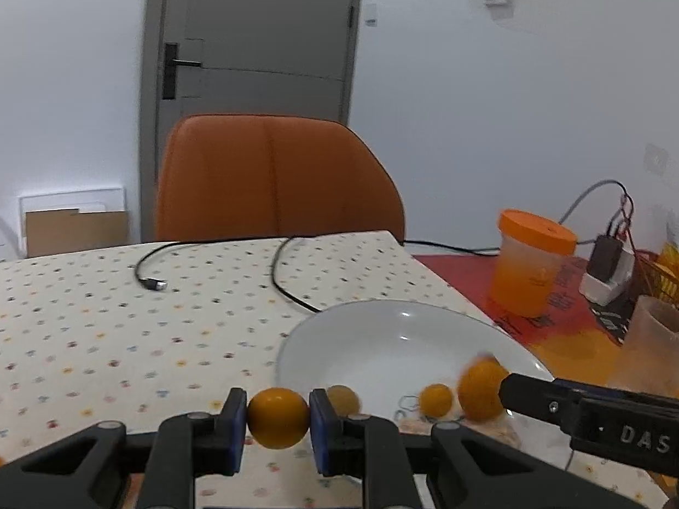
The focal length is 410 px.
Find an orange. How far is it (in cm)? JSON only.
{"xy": [277, 411], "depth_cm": 13.8}
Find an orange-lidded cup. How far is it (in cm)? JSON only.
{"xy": [535, 246], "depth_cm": 37.6}
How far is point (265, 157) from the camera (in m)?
0.68
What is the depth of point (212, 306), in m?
0.38
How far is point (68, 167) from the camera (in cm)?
141.4
